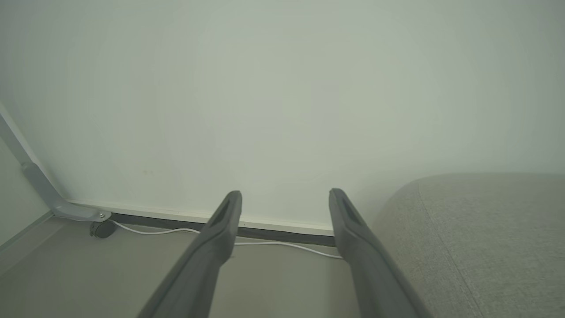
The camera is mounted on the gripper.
the depth at the surface at (442,275)? I need it in cm. A rough figure will do. Number only.
=> 20
How far back from the lens is the surface at (128,44)? I need it in cm. A rough figure will do. Number only.
=> 41
Please identify which of the surface at (216,66) and the surface at (171,155) is nearest the camera.
=> surface at (216,66)
The surface at (508,16) is how far from the camera? I need it in cm. A rough figure will do. Number only.
=> 29
Looking at this photo, what's the depth of the surface at (249,40)? I need it in cm. A rough figure will do. Number only.
=> 37
Estimate depth: the surface at (484,95). I need it in cm. A rough figure will do. Number only.
=> 36
